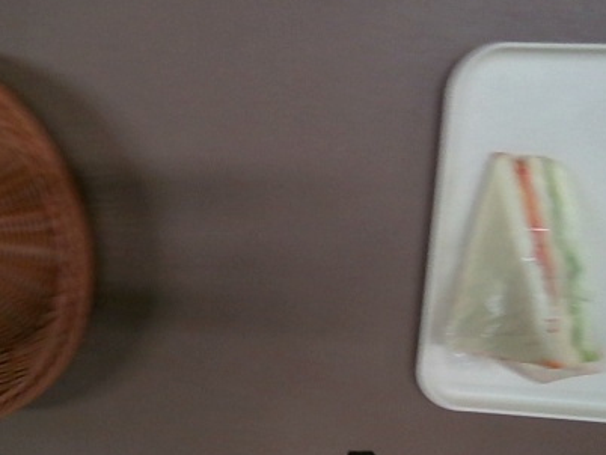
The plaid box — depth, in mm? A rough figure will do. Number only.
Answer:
Not in view.
Any triangular sandwich in view? Return a boolean.
Answer:
True
